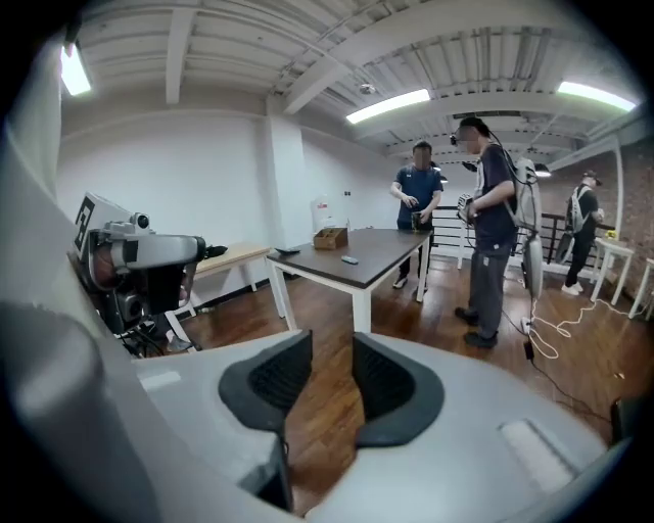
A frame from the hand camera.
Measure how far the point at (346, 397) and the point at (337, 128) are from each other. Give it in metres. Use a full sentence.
Taking depth into account, the point at (346, 397) and the point at (337, 128) are 4.11 m apart.
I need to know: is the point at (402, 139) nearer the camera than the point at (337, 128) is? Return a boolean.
False
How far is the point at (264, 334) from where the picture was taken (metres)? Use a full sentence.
The estimated depth of the point at (264, 334) from the camera is 1.29 m.
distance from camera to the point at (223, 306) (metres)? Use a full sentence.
From where the picture was taken, the point at (223, 306) is about 1.77 m away.
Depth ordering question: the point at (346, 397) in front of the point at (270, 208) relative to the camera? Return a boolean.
True
